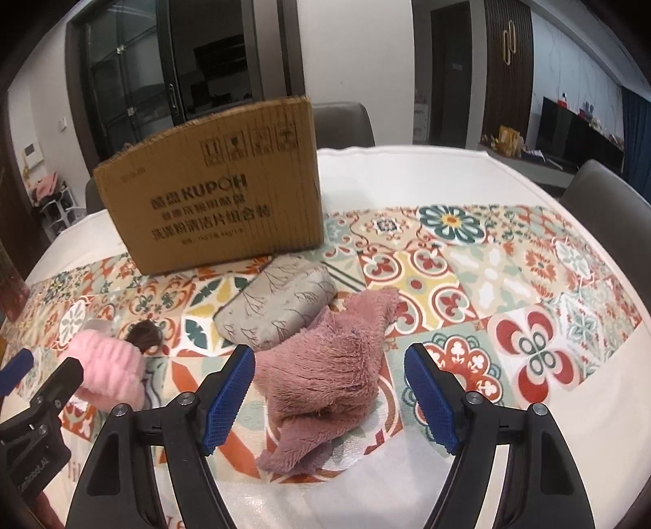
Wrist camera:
depth of the mauve fluffy cloth at (x=330, y=366)	4.3 inches.
farther object (the surface at (x=244, y=189) | the surface at (x=249, y=377))	The surface at (x=244, y=189).
camera range to the grey patterned pouch at (x=277, y=309)	7.1 inches.
the surface at (x=364, y=456) range from camera	5.0 inches.
est. distance the grey patterned pouch at (x=277, y=309) to the surface at (x=249, y=377)	3.2 inches.
nearest pick (the surface at (x=459, y=270), the surface at (x=537, y=226))	The surface at (x=459, y=270).
the mauve fluffy cloth at (x=330, y=366) distance from the surface at (x=537, y=226)	15.3 inches.
3D distance between the surface at (x=235, y=106) and the surface at (x=364, y=456)	135.1 inches.
